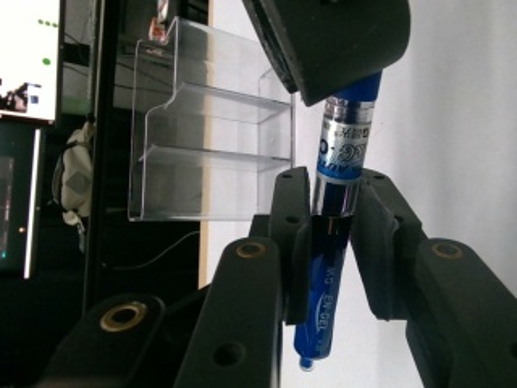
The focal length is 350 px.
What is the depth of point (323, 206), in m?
0.089
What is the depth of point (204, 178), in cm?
21.8
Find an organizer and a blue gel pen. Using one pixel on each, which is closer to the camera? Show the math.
Organizer: pixel (212, 101), depth ~ 22.4 cm
Blue gel pen: pixel (348, 113), depth ~ 7.5 cm
Comparison: 7.5 < 22.4
Closer to the camera: blue gel pen
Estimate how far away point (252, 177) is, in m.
0.239
